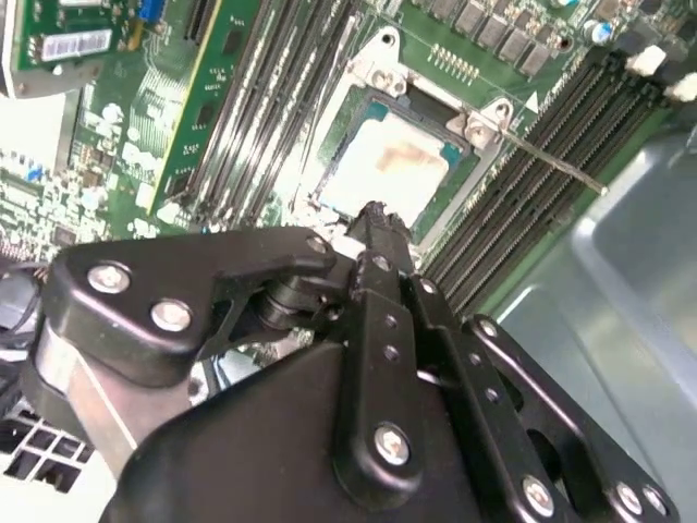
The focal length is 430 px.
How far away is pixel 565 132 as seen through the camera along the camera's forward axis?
183 mm

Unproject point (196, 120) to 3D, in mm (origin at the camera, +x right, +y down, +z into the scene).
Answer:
(-59, -54, 168)

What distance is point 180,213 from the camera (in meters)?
0.215

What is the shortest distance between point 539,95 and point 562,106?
0.40 inches

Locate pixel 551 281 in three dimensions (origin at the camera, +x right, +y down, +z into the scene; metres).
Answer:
(0.099, 0.011, 0.207)

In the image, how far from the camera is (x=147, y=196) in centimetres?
21.2

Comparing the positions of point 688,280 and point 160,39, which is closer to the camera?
point 688,280

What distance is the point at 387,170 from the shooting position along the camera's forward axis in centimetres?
18.9

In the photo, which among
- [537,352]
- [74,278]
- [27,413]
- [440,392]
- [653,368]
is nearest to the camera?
[74,278]

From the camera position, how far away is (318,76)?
6.98 inches

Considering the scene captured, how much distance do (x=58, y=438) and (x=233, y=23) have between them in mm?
234

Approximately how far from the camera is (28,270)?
23.2 cm

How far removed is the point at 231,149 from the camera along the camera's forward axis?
194mm

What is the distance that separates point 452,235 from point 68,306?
17.6 centimetres

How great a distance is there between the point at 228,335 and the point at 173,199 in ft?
0.373

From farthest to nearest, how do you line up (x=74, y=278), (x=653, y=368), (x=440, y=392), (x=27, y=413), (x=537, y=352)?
(x=27, y=413) → (x=537, y=352) → (x=653, y=368) → (x=440, y=392) → (x=74, y=278)

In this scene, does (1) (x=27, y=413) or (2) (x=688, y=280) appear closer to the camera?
(2) (x=688, y=280)

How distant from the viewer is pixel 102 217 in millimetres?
218

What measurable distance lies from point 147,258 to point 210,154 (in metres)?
0.128

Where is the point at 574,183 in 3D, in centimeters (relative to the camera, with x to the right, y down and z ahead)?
(10.3, -3.4, 19.5)

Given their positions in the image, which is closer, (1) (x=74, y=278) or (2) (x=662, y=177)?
(1) (x=74, y=278)

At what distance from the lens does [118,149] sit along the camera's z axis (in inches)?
7.85

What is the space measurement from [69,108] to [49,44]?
0.236ft
